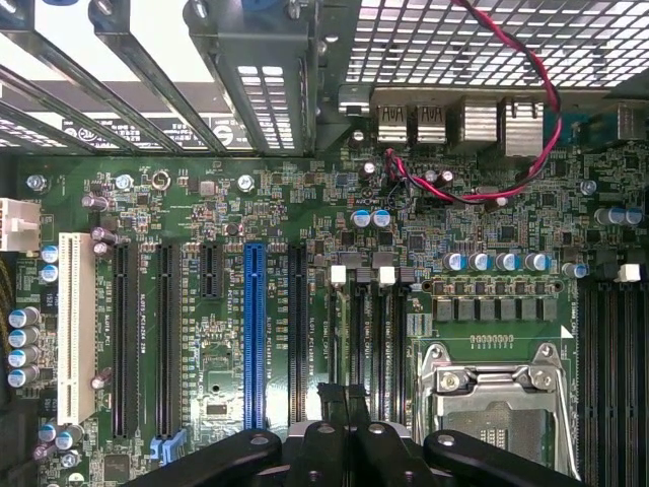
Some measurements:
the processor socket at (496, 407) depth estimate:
19.5 cm
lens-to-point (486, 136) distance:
17.1 cm
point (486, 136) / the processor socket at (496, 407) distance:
13.0 cm
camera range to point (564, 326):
20.0 cm
